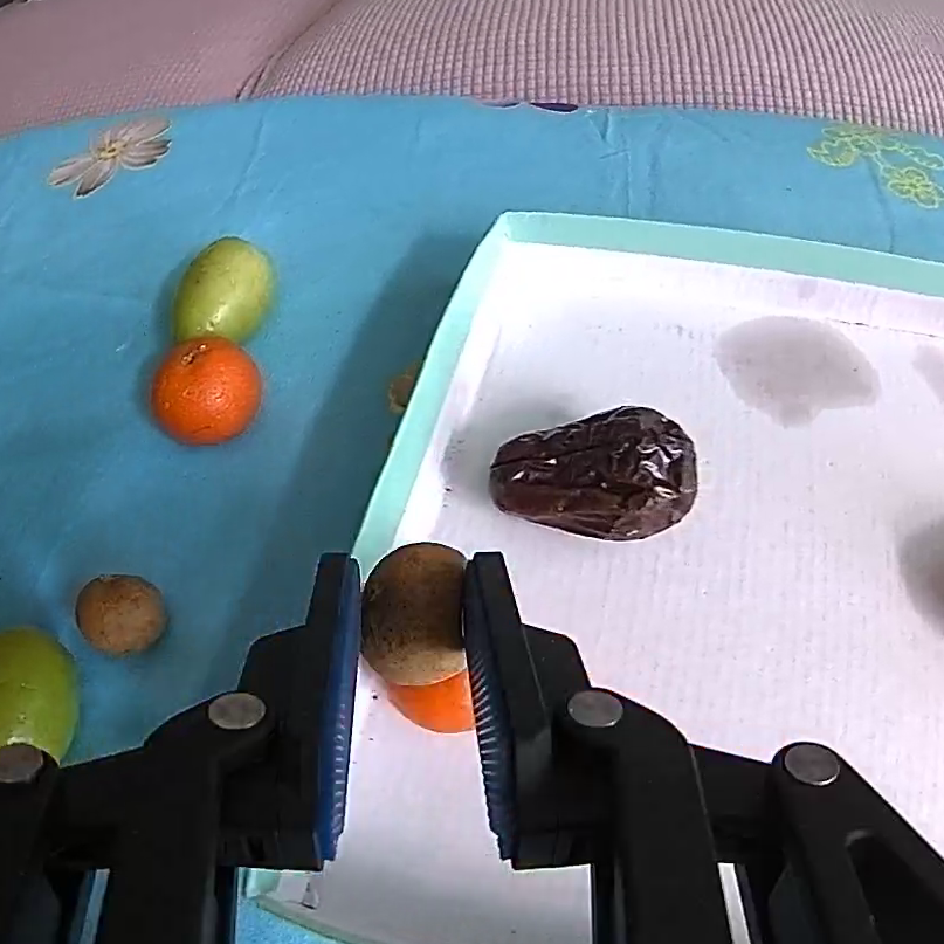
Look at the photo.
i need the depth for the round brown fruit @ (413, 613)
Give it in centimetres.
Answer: 12.5 cm
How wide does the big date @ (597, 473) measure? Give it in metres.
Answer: 0.033 m
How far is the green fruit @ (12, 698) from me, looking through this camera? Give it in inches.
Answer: 6.2 in
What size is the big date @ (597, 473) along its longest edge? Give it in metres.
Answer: 0.055 m
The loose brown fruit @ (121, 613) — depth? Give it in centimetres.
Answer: 18.4 cm
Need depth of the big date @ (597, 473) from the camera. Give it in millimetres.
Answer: 176 mm
